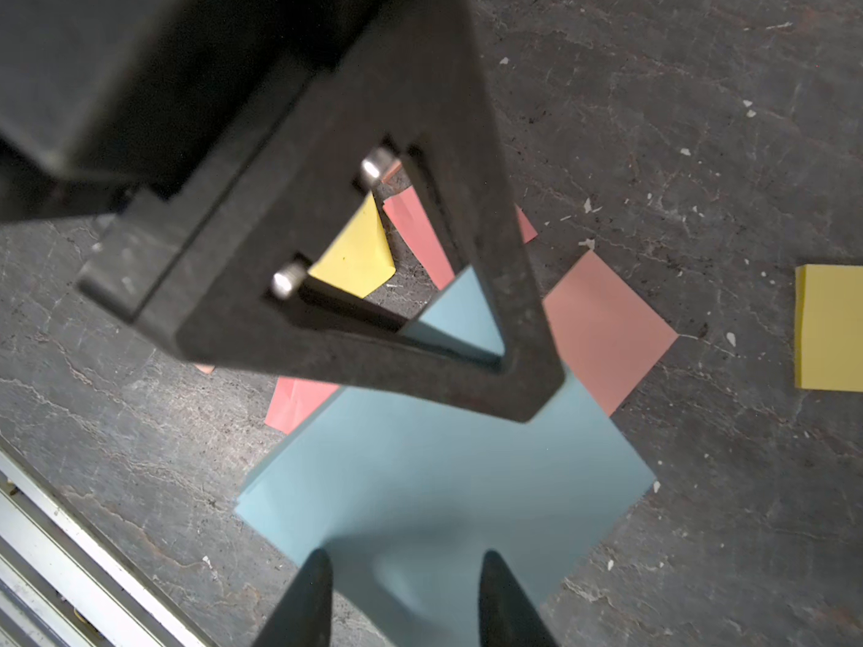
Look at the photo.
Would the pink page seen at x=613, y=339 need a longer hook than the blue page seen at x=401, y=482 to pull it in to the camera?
Yes.
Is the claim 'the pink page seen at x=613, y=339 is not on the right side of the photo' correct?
No.
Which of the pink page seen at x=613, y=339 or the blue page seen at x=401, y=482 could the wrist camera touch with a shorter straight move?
The blue page.
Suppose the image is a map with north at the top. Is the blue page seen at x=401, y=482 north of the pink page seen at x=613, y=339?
No.
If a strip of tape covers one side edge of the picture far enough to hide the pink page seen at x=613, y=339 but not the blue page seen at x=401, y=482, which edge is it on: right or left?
Right.
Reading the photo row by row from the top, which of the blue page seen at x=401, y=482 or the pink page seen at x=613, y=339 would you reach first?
The pink page.
